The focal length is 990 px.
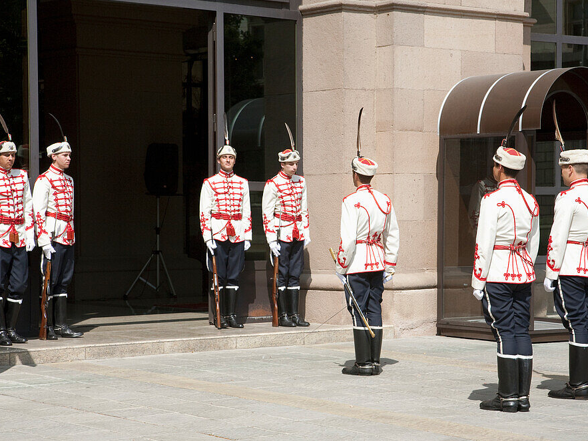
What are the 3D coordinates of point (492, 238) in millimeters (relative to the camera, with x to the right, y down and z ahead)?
(1492, 133, 7423)

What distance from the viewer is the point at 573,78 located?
11.6 metres

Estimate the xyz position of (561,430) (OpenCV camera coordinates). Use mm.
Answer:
(1801, 1412, 6637)

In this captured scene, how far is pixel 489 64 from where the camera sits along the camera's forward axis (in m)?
12.8

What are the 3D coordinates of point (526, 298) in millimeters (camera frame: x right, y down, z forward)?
(1770, 596, 7508)

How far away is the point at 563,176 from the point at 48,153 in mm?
5660

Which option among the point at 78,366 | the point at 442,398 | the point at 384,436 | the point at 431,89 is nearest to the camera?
the point at 384,436

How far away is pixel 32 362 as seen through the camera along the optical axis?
9.60m

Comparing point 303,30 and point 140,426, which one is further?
point 303,30

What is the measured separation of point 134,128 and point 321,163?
5718 mm

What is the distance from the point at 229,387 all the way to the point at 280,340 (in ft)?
9.33

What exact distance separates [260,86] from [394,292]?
313 centimetres

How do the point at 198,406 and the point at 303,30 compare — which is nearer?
the point at 198,406

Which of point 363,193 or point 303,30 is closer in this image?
point 363,193

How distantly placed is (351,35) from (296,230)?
8.22ft

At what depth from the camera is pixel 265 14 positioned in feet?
41.2

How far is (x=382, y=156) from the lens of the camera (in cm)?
1221

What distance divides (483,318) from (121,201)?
7.54 m

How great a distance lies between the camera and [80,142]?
1657cm

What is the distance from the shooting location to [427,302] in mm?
12163

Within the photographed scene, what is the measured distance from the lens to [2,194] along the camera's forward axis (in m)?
10.3

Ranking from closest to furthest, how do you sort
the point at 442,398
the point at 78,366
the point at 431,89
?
the point at 442,398
the point at 78,366
the point at 431,89

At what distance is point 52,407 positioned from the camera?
24.4ft
